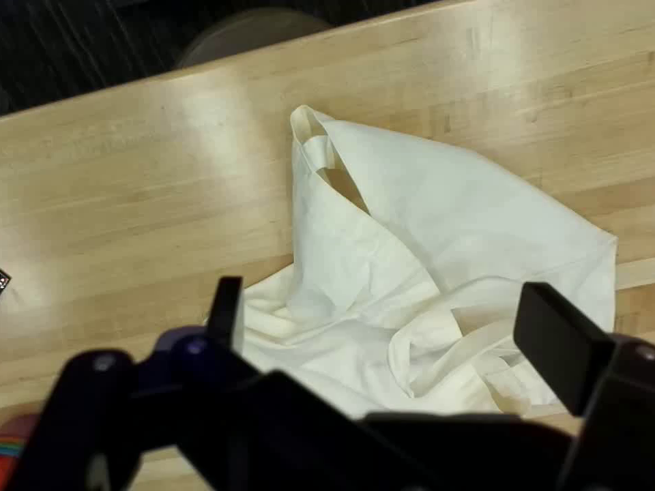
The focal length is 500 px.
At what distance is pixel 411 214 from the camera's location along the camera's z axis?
1.386 ft

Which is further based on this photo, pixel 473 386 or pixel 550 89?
pixel 473 386

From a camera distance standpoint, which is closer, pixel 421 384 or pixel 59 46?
pixel 421 384

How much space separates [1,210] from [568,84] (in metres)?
0.51

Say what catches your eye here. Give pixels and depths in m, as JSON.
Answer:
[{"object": "strap", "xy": [400, 354], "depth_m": 0.411}]

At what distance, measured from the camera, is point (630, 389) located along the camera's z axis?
3.86 inches

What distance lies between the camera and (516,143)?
1.454 ft

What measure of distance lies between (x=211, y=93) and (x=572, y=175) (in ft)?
1.05

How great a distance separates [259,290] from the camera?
47.1 centimetres

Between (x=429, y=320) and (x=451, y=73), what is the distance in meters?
0.20

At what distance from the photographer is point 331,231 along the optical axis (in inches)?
15.37

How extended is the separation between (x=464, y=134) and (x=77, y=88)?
1093mm

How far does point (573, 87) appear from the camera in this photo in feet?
1.41

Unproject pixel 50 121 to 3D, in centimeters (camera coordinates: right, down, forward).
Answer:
(-24.1, -10.9, 42.1)

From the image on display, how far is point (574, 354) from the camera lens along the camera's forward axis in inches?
5.30

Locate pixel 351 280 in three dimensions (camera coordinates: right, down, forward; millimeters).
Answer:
(18, 28, 399)

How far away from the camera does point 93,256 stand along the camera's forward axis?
1.520 feet
